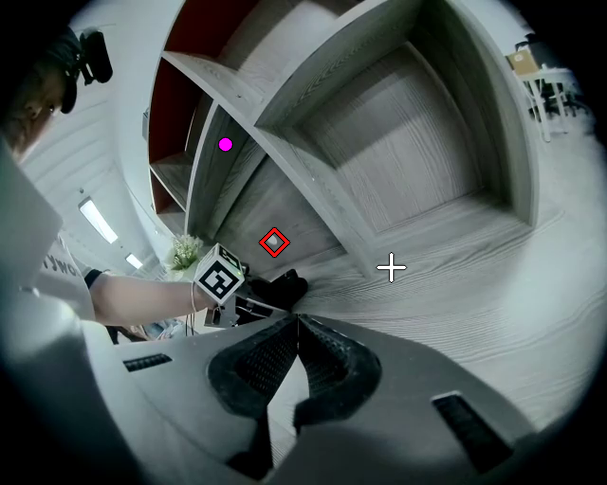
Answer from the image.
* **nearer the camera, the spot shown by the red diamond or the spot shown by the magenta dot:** spot shown by the magenta dot
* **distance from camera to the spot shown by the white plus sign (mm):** 197
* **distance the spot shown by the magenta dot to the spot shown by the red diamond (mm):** 328
